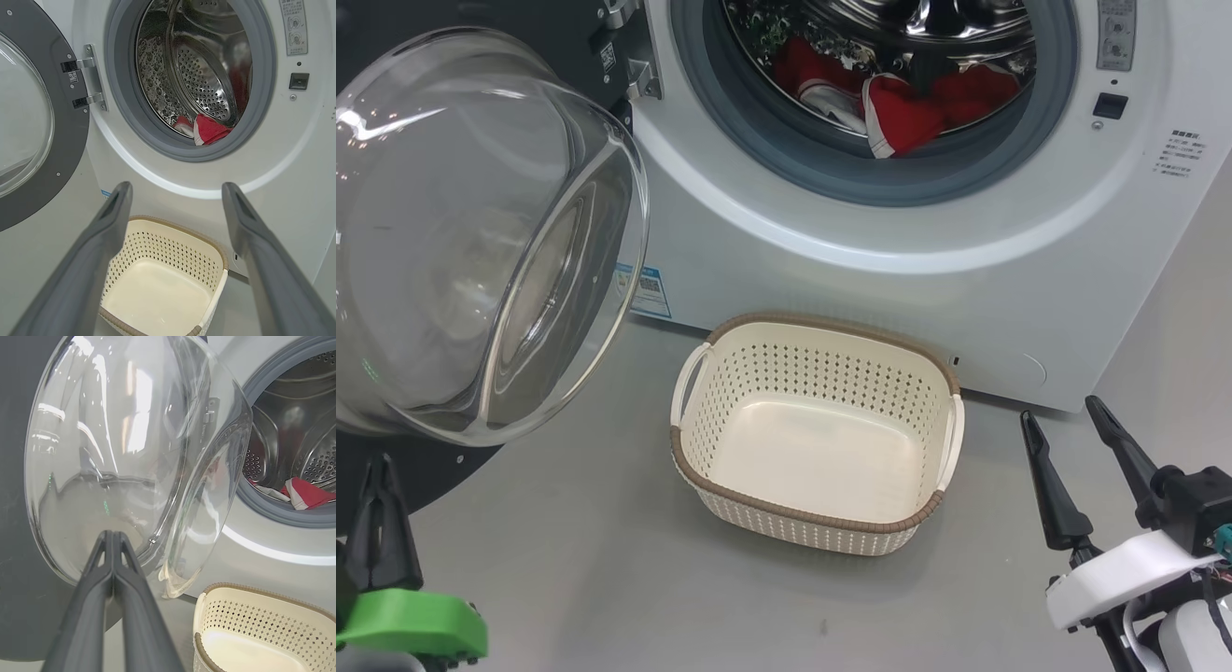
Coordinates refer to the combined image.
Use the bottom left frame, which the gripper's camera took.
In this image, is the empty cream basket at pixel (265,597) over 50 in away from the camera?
Nope

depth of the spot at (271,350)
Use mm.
362 mm

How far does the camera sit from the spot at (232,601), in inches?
21.1 in

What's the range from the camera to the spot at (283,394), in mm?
670 mm

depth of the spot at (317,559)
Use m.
0.489 m

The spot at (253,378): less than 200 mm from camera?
Nope

